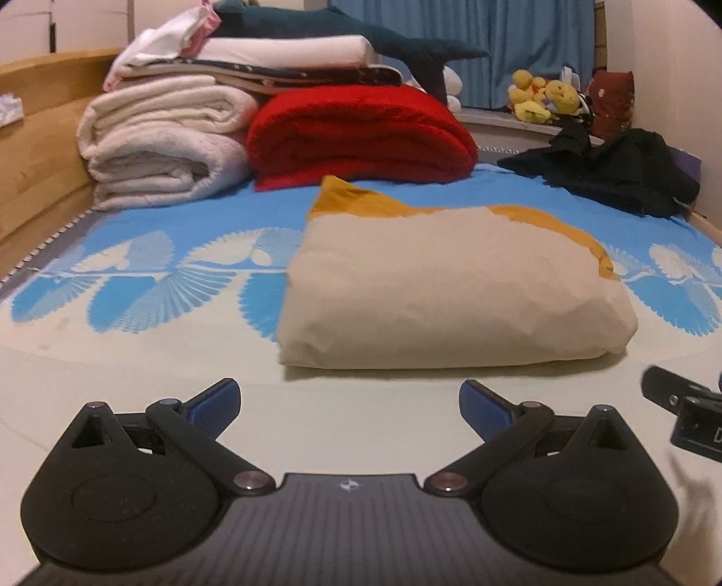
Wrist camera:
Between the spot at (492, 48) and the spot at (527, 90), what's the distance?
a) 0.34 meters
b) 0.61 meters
b) 0.61 meters

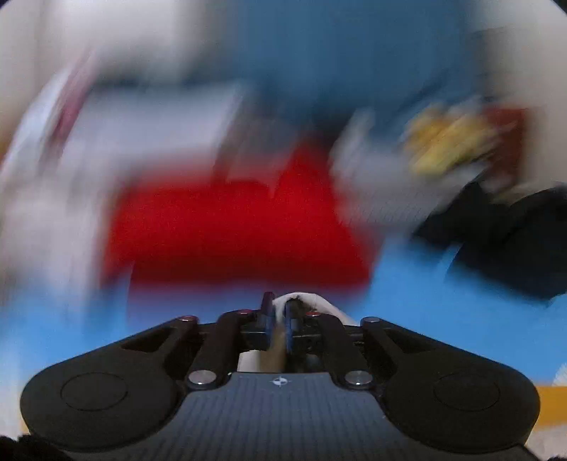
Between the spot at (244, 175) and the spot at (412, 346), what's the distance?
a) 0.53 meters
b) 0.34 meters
a) 0.53 meters

